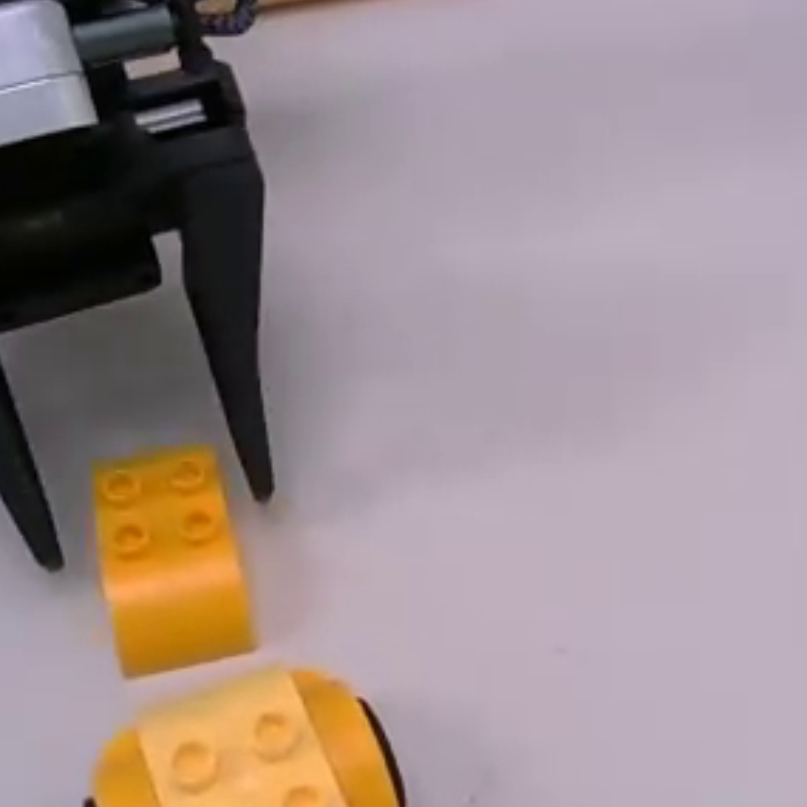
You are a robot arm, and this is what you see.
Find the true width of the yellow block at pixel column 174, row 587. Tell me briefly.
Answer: 3 centimeters wide.
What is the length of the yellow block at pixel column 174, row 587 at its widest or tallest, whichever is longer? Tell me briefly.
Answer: About 5 centimeters, I think.
